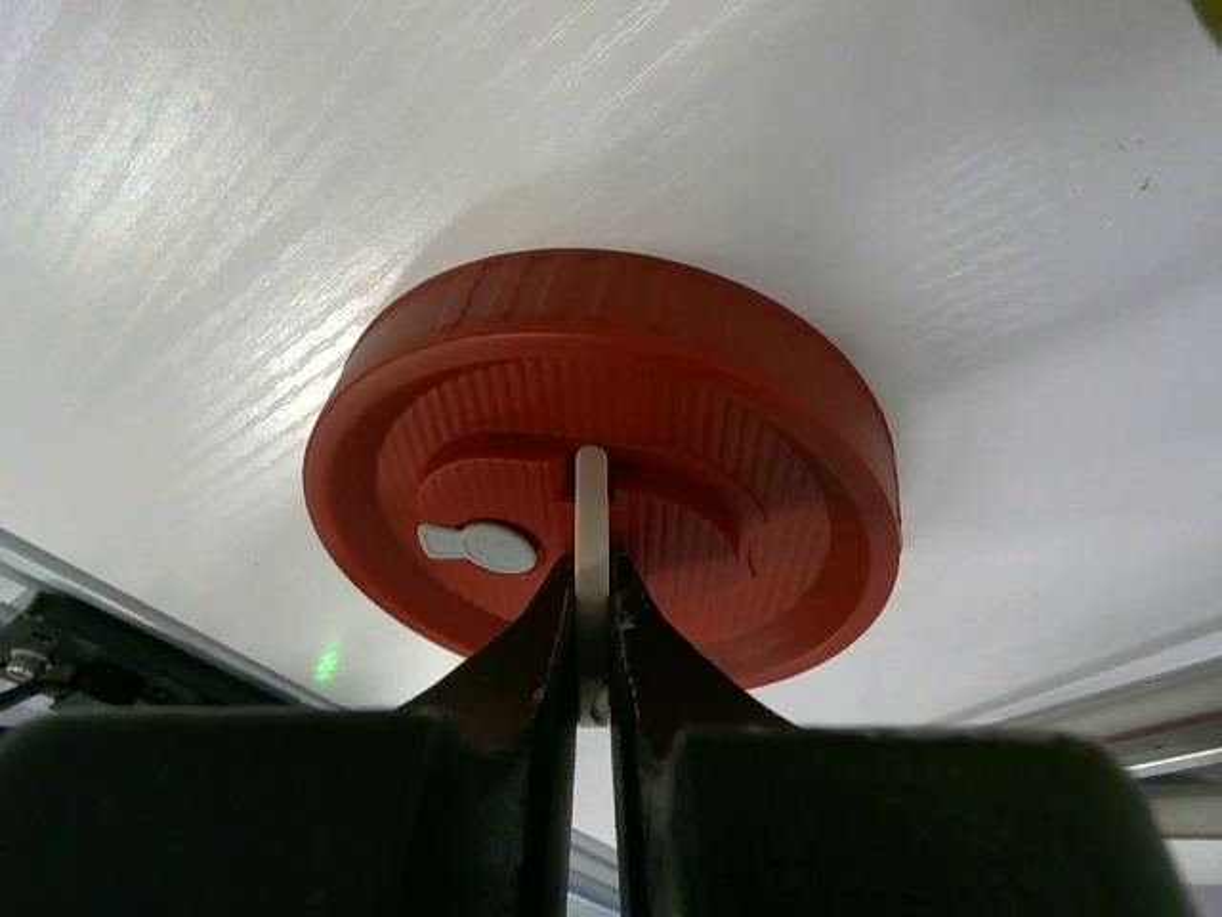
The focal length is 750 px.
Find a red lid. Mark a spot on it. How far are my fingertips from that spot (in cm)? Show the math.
Where the fingertips would meet: at (592, 566), depth ≈ 14.9 cm
Red lid: at (745, 438), depth ≈ 12.1 cm
Forward = object depth − fingertip depth = 12.1 − 14.9 = -2.8 cm
Right of the fingertips ≈ 2.5 cm
Down from the fingertips ≈ -2.4 cm
Total distance = √(forward² + right² + down²) = √((-2.8)² + 2.5² + (-2.4)²) = 4.5 cm
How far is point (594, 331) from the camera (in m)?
0.10
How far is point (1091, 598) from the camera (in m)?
0.16
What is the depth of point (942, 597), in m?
0.17
